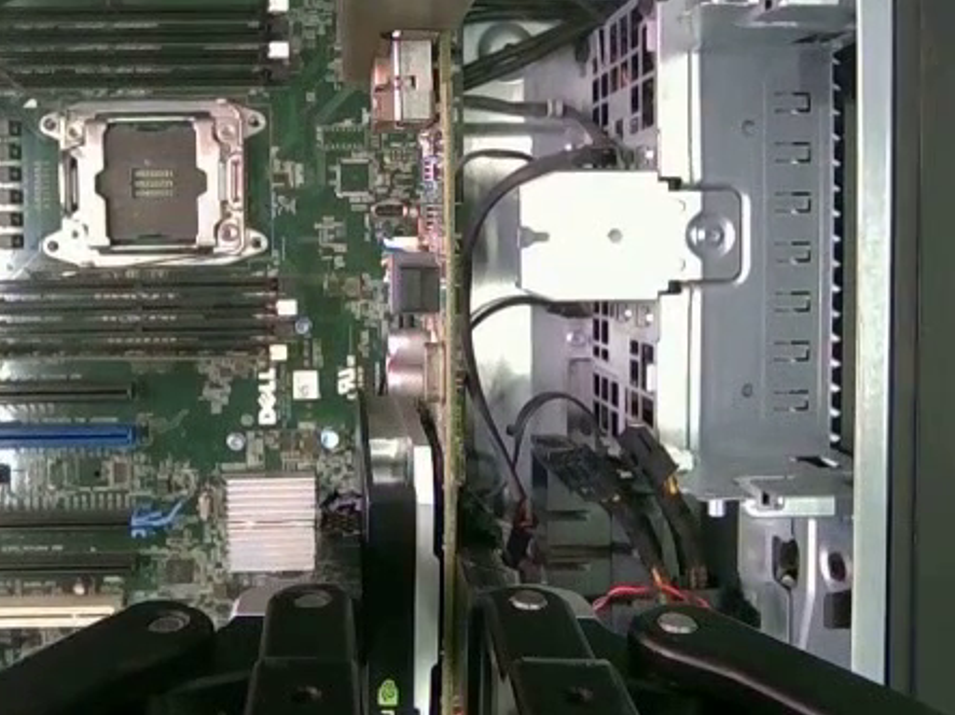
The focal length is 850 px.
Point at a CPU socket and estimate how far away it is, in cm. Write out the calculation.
Location: (149, 169)
Edges: (60, 184), (245, 180)
Apparent size = √((245 - 60)² + (184 - 180)²) = 185 px
Physical size ≈ 8.5 cm
Depth = focal length · physical size / apparent size = 850 · 8.5 / 185 = 39.1 cm
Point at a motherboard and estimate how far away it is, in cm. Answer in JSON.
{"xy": [136, 250], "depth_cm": 38.9}
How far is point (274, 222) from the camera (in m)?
0.394
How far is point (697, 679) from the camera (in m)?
0.092
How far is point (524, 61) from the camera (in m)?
0.404
